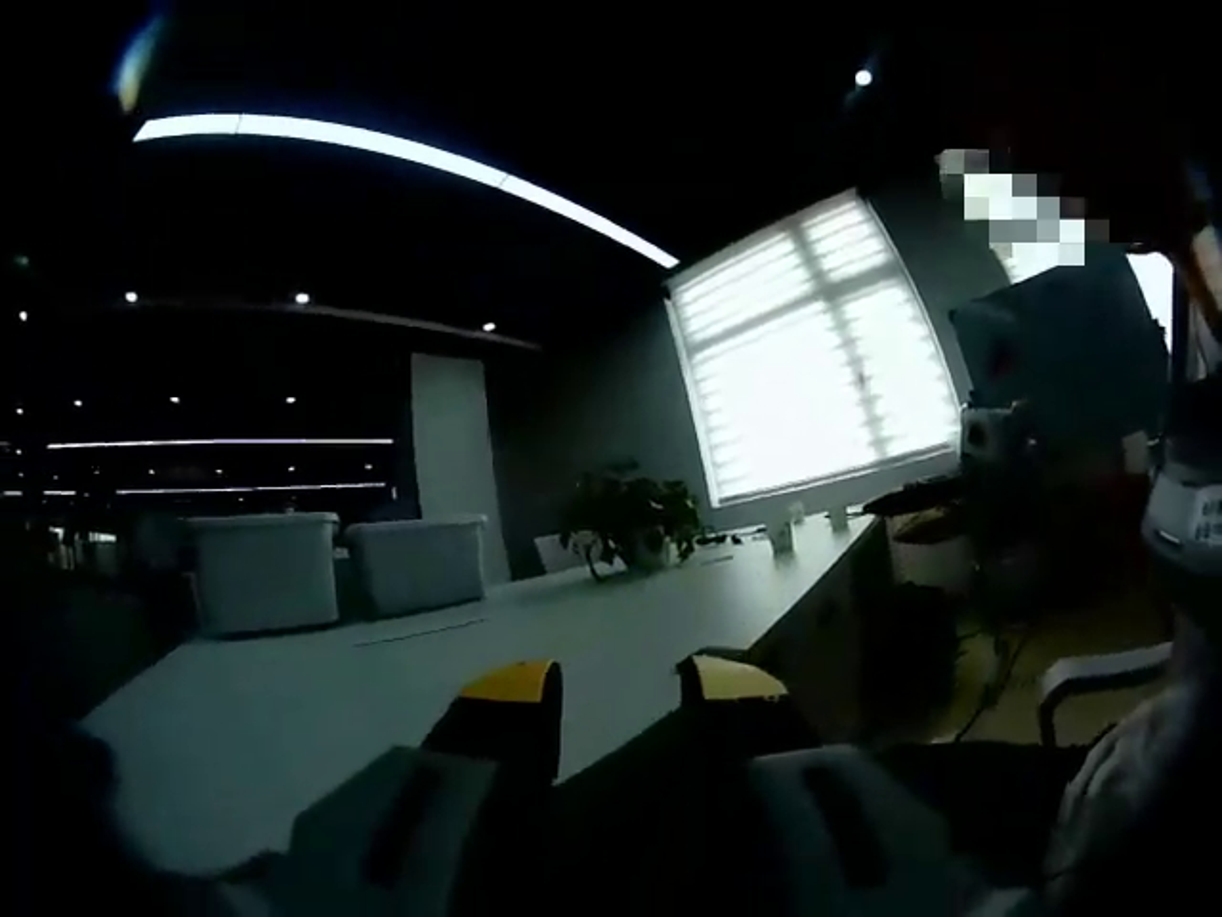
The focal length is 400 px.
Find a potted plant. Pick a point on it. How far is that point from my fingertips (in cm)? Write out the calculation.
Where the fingertips would meet: pixel (614, 621), depth ≈ 12.4 cm
Potted plant: pixel (634, 520), depth ≈ 114.9 cm
Forward = object depth - fingertip depth = 114.9 - 12.4 = 102.5 cm
Right of the fingertips ≈ 3.8 cm
Down from the fingertips ≈ 10.6 cm
Distance = sqrt(forward^2 + right^2 + down^2) = sqrt(102.5^2 + 3.8^2 + 10.6^2) = 103.1 cm
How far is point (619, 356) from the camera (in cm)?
323.6
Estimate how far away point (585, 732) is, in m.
0.24
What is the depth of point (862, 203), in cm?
189.4
